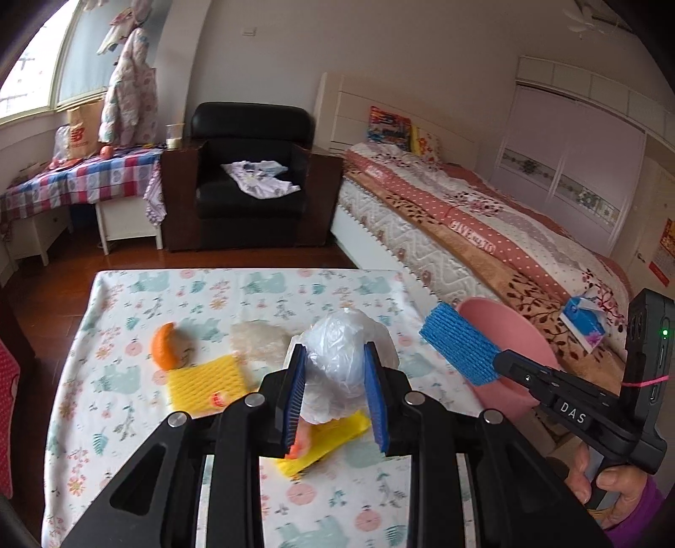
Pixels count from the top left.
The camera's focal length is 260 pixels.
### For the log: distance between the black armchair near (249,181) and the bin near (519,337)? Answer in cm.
Around 123.1 cm

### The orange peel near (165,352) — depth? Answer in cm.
Around 22.5 cm

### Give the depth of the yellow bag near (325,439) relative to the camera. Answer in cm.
Around 19.5 cm

